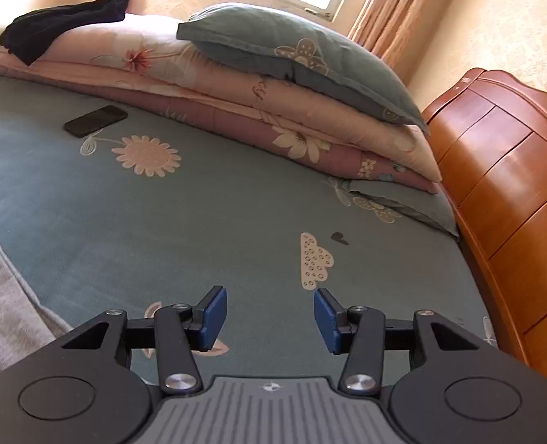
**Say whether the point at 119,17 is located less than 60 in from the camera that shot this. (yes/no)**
yes

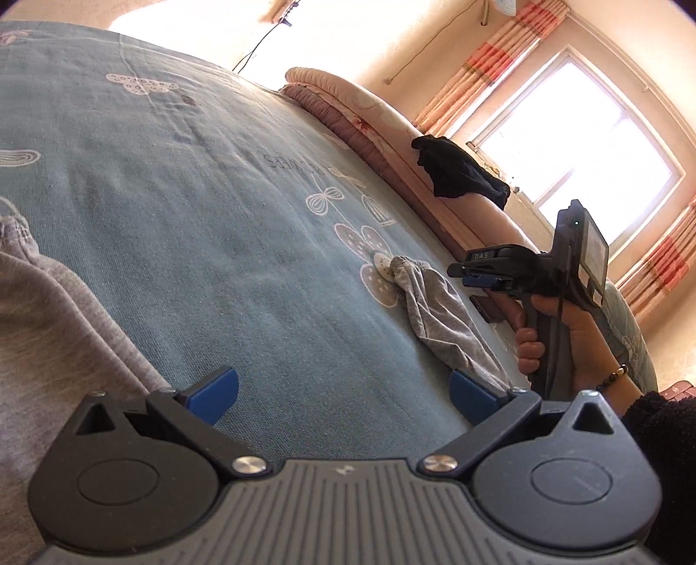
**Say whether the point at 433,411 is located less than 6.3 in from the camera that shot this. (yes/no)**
no

